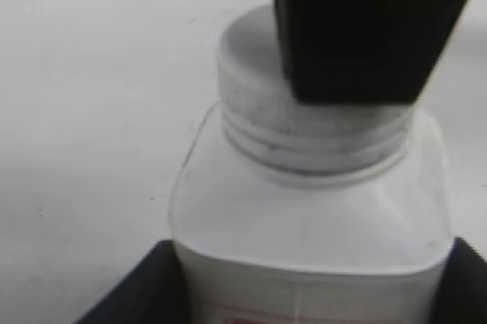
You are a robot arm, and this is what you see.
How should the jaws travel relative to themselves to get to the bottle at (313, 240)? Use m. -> right: 0.000 metres, up: 0.019 metres and back: 0.013 metres
